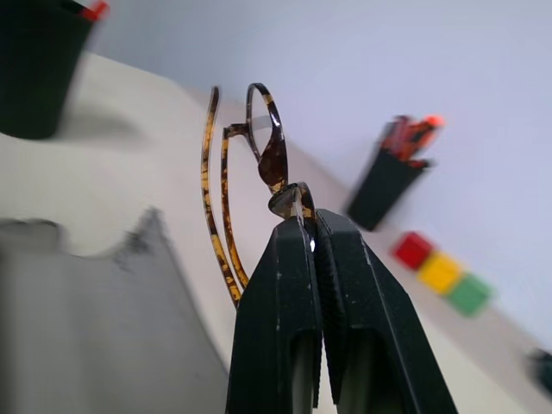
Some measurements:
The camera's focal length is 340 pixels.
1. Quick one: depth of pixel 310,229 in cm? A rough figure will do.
Maybe 9 cm.
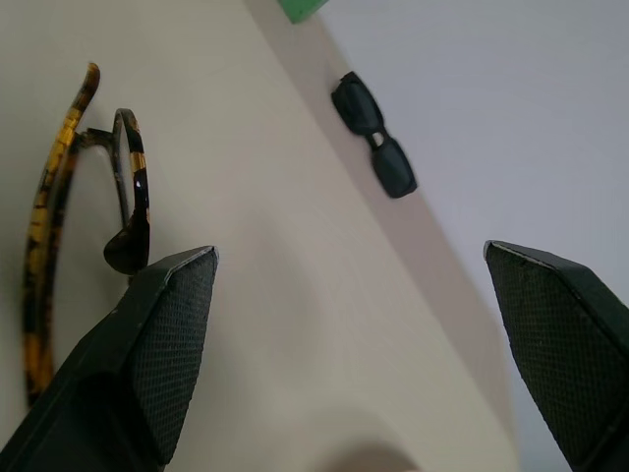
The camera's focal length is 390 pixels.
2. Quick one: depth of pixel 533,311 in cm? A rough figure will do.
Maybe 8 cm.
